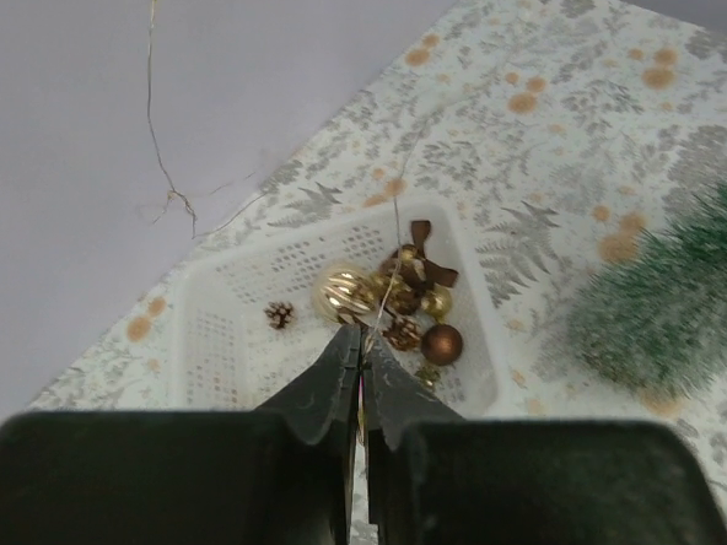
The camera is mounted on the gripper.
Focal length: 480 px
If I'm looking through this camera, how far away is the surface at [669, 77]? Give it in centimeters.

Roughly 65.3 cm.

Of the surface at [592, 497] and the surface at [721, 266], which sits deeper in the scene?

The surface at [721, 266], I'd say.

How far does the camera sit from the surface at [41, 97]? Give it in centimeters.

47.1 cm, roughly.

How far is the surface at [698, 249] located from the surface at [592, 497]? Give it in centimeters.

roughly 33.1 cm

So how far away from us is the surface at [698, 249] in this picture? Give it in centimeters.

Its depth is about 29.7 cm.

What is the distance between the camera and the surface at [197, 255]? Give it in centimeters.

About 72.7 cm.

For this image, determine the depth of the surface at [154, 170]. Give it in centimeters.

Approximately 60.8 cm.

